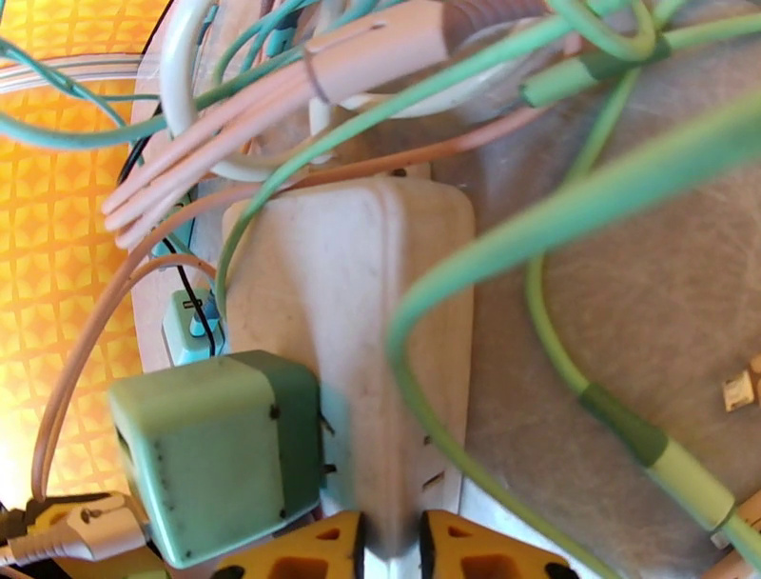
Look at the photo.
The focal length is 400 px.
In gripper-forward terms, how far away is the strip at pixel (361,286) from the tips?
=> 0.5 in
Quick one: lateral offset from the jaws to the green plug at pixel (209,457)?
=> Left 1.5 in
In the wrist view, how should the gripper be shifted to sit in line with the strip at pixel (361,286)?
=> Left 0.3 in; up 2.1 in
What is the vertical displacement of the green plug at pixel (209,457) from the gripper axis in the end effector's frame?
=> Up 1.1 in
